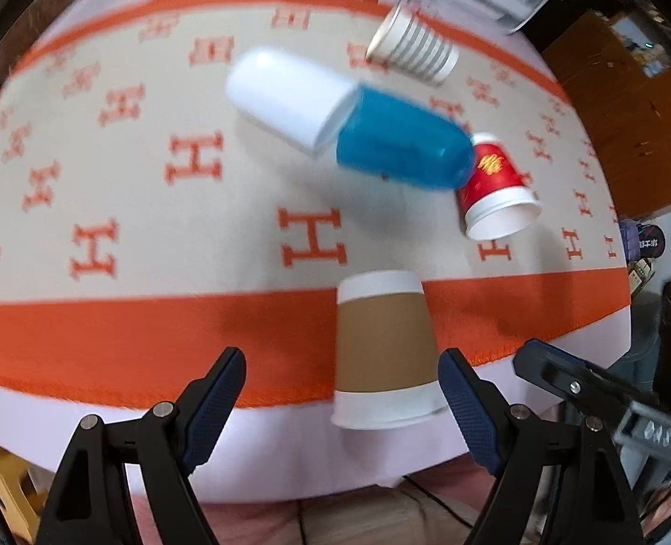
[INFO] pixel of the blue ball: Blue ball not found.
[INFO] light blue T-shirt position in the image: Not in the image.
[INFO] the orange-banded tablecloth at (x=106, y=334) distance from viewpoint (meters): 0.153
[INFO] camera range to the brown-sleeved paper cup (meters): 0.142
